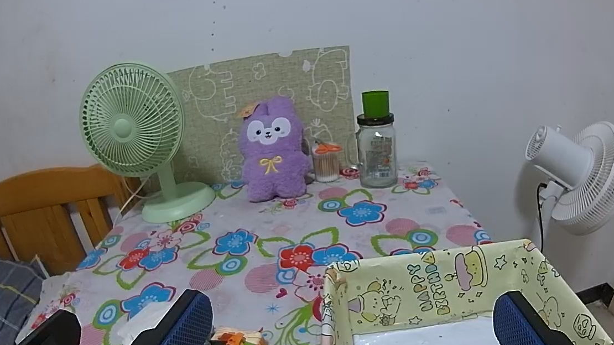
Q1. Which direction, as seen by the camera, would carry the white floor fan away from the purple plush rather than toward it: left or right?
A1. Right

Q2. Which side of the white floor fan do I nudge, right or left, so it ends up closer to the middle of the image?
A2. Right

